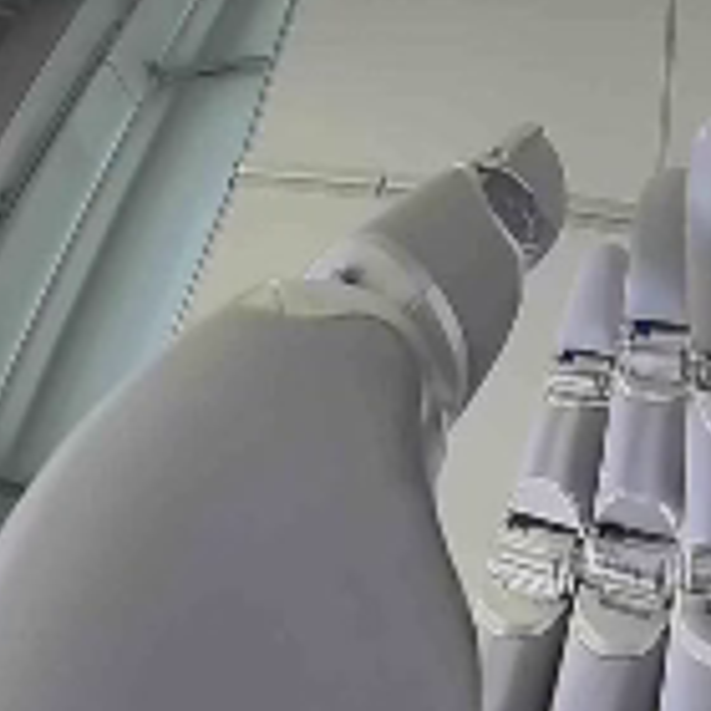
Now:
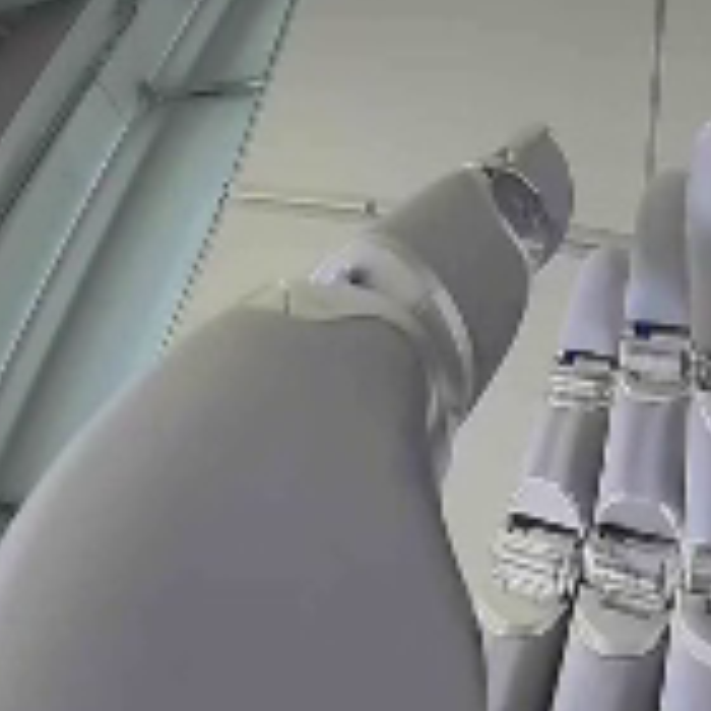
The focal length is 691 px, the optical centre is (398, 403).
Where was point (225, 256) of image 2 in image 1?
[238, 234]
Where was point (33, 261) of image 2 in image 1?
[45, 244]
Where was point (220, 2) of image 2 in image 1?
out of view
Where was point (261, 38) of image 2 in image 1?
[270, 13]
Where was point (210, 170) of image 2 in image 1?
[221, 148]
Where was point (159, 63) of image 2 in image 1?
[169, 41]
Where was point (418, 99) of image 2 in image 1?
[430, 72]
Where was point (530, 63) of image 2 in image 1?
[542, 34]
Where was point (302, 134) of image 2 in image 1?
[313, 110]
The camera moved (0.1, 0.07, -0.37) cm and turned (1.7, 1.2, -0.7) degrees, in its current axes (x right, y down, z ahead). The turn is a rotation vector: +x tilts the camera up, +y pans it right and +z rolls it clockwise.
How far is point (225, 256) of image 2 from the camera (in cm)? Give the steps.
Same point in image 1: (238, 234)
Lens distortion: too large to triangulate
Depth by eye ≈ 136.9 cm
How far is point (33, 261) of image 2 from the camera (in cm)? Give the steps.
Same point in image 1: (45, 244)
Lens distortion: too large to triangulate
Depth by eye ≈ 179.3 cm
